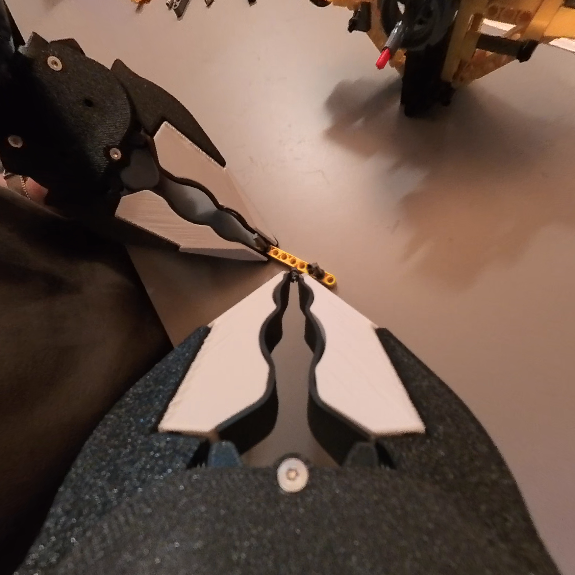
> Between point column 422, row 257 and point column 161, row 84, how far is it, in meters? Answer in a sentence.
My estimate is 0.321 metres.
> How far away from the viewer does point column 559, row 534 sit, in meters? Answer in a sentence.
The depth is 0.132 metres.
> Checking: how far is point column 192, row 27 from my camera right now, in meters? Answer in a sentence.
Its depth is about 0.315 metres.
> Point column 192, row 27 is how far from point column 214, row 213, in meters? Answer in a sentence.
The distance is about 0.231 metres.
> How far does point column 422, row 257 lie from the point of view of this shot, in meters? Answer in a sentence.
Its depth is about 0.189 metres.
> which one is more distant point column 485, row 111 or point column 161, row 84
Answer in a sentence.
Point column 161, row 84 is farther.
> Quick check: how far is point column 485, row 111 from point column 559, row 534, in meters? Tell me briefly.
roughly 0.271 metres
